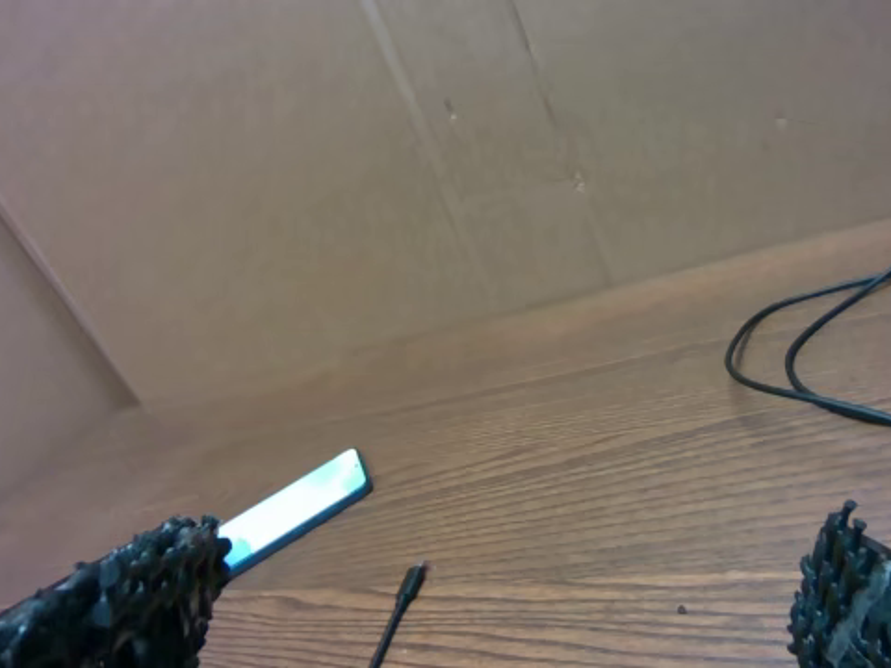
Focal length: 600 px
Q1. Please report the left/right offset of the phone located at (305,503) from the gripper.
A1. Lining my fingers up with the phone located at (305,503) takes a sideways move of 17.7 centimetres to the left.

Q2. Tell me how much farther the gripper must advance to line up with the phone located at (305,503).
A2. The fingertips would draw even with the phone located at (305,503) after a forward move of 31.3 centimetres.

